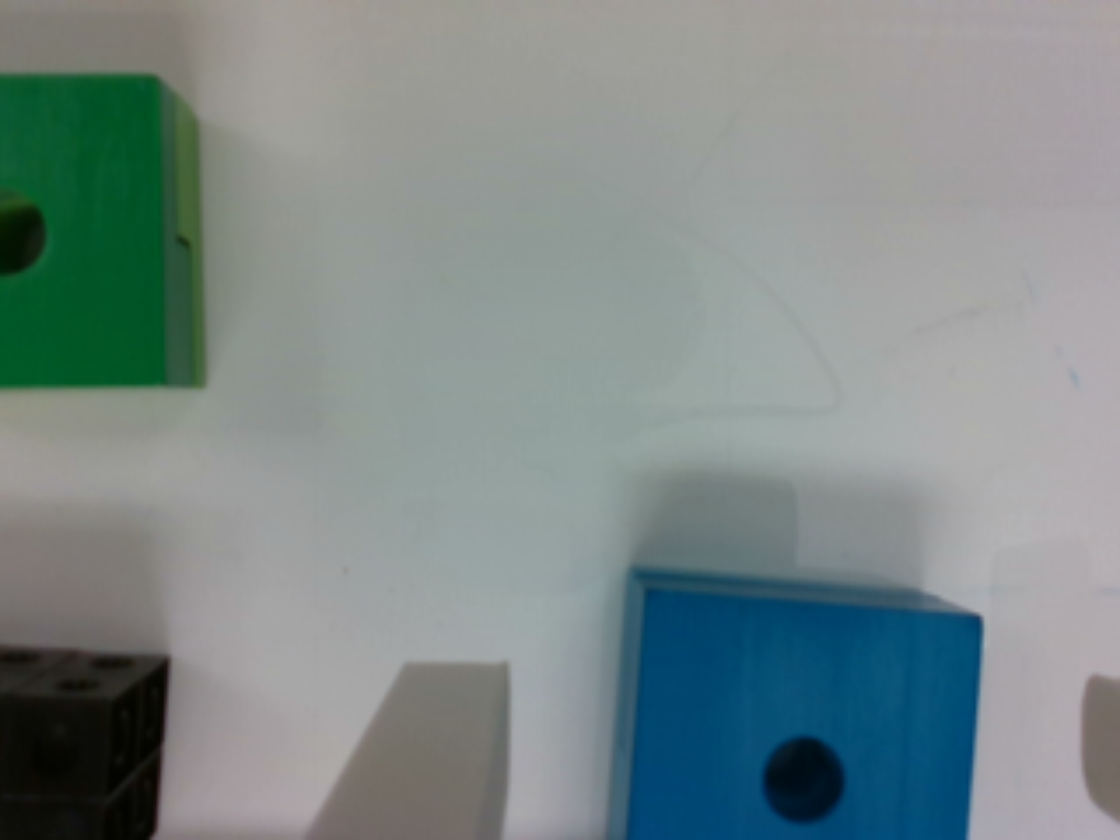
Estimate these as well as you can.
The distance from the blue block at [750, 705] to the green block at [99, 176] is 16.2 cm.
